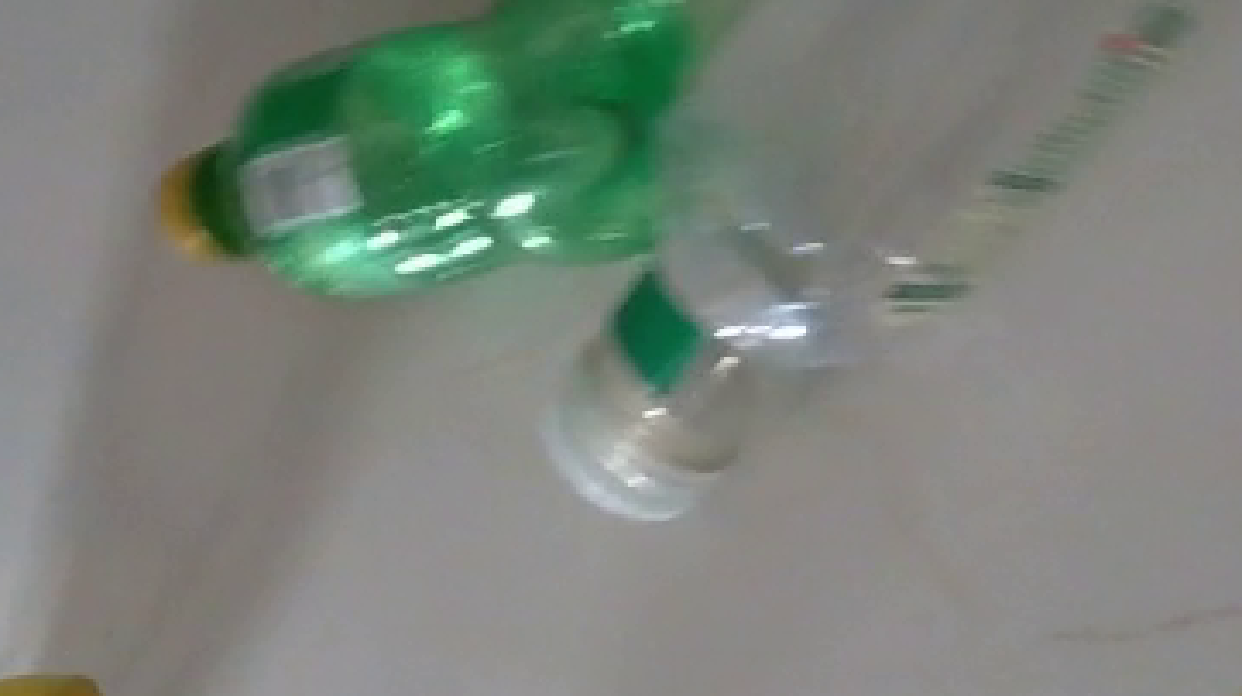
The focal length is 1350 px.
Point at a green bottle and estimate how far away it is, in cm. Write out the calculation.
Location: (430, 156)
Edge pixels: (412, 30), (452, 280)
Size in pixels = sqrt((452 - 412)**2 + (280 - 30)**2) = 253 px
Physical size ~ 5.7 cm
Distance from the camera = focal length * physical size / size in pixels = 1350 * 5.7 / 253 = 30.4 cm
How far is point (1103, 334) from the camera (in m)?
0.26
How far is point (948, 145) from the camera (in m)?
0.23
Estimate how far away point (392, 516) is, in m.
0.37
